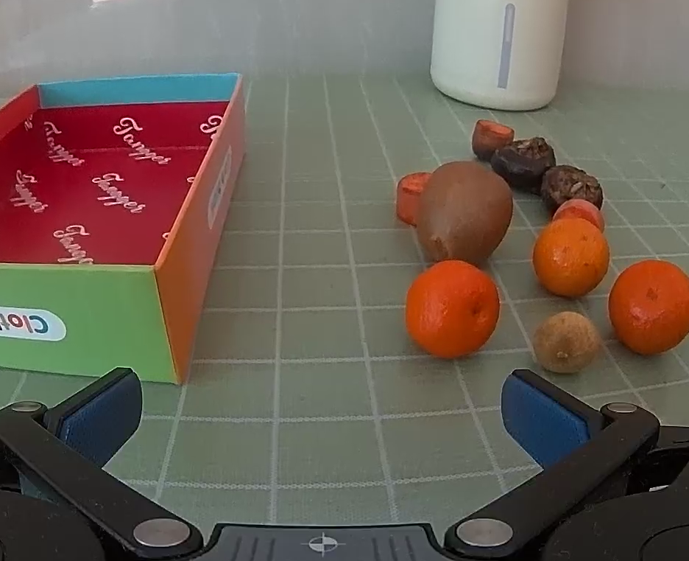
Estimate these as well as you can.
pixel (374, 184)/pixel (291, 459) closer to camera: pixel (291, 459)
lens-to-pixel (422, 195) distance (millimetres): 266
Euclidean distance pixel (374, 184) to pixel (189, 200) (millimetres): 164
